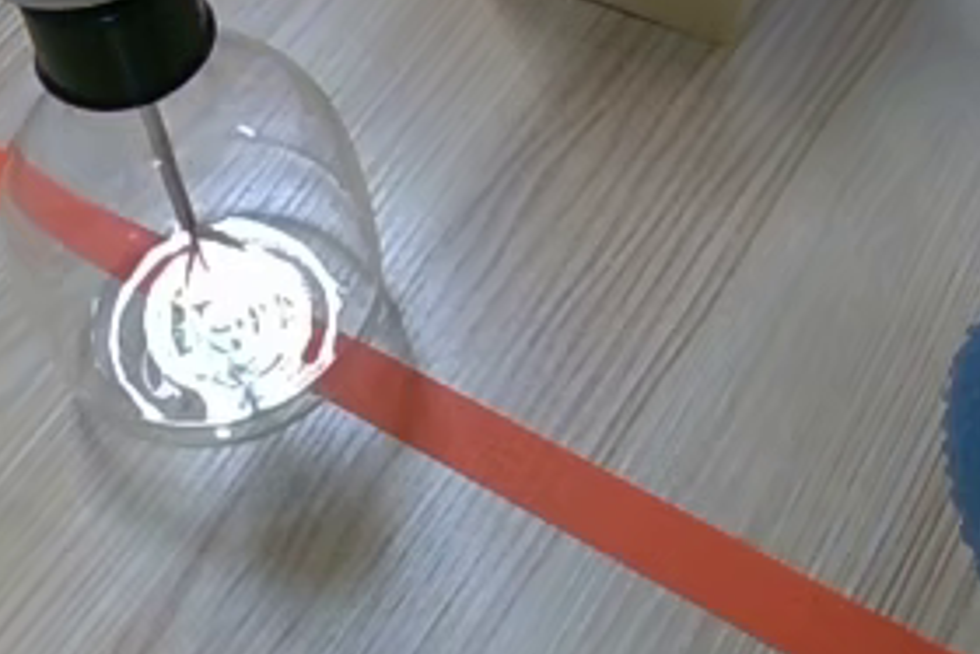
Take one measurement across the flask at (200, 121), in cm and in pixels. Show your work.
Physical size ~ 7.8 cm
Opposite edges: (2, 187), (311, 85)
Apparent size = sqrt((311 - 2)**2 + (187 - 85)**2) = 325 px
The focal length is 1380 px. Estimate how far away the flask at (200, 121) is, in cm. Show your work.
Depth = focal length * physical size / apparent size = 1380 * 7.8 / 325 = 33.1 cm
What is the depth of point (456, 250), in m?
0.40
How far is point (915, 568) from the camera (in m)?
0.33
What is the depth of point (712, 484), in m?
0.34
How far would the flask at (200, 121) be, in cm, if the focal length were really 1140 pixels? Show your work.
Depth = focal length * physical size / apparent size = 1140 * 7.8 / 325 = 27.4 cm
